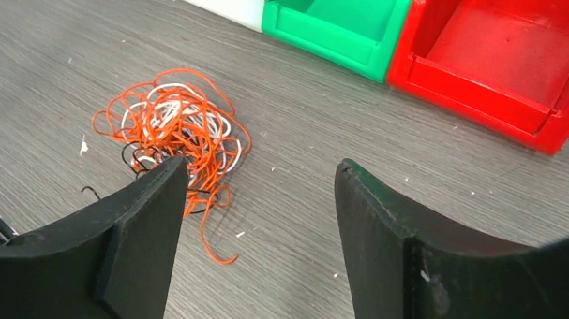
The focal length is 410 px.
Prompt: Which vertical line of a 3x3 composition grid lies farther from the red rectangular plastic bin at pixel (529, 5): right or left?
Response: left

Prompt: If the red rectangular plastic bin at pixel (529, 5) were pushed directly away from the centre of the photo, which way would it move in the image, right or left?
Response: right

